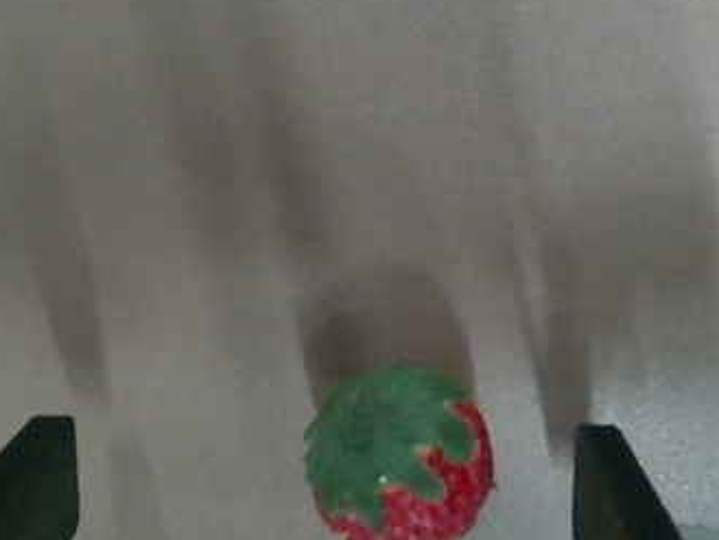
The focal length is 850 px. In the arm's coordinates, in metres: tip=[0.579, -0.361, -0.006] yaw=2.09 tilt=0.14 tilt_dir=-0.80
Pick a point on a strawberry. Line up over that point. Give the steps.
Strawberry: at (401, 468)
Where the gripper would land: (327, 472)
Error right in the picture ~ 0.017 m
Error up in the picture ~ 0.011 m
Picture right, in the arm's axes = (cos(yaw), sin(yaw)) = (cos(2.09), sin(2.09)) = (-0.496, 0.868)
Picture up, in the arm's axes = (-sin(yaw), cos(yaw)) = (-0.868, -0.496)
Move = error right * picture right + error up * picture up = 0.017 * (-0.496, 0.868) + 0.011 * (-0.868, -0.496) = (-0.018, 0.009) m
Goal = tip + move = (0.579, -0.361) + (-0.018, 0.009) = (0.561, -0.352) m
Distance to move = sqrt((-0.018)**2 + 0.009**2) = 0.02012 m
Lined up before the move (within 0.02 m)? 0.02012 >= 0.02, so no
